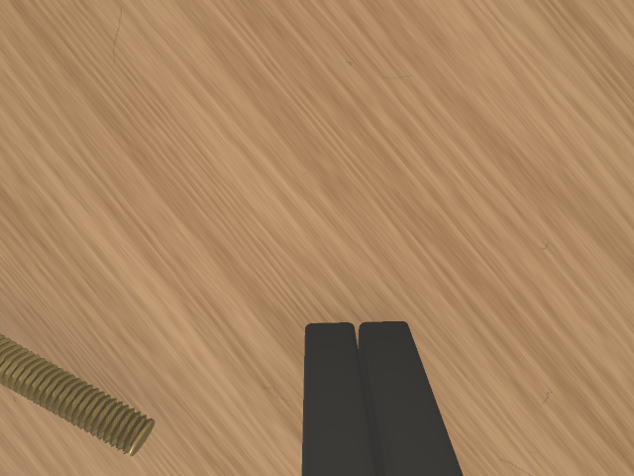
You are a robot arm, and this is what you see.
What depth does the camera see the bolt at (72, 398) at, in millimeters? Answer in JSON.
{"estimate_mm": 92}

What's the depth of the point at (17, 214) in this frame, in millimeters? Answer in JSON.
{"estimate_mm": 103}

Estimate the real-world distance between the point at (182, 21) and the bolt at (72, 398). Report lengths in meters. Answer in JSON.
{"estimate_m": 0.108}

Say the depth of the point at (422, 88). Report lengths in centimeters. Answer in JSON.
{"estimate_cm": 9.3}

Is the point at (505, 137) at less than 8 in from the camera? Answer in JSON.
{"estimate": true}

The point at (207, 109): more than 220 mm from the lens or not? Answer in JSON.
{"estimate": false}

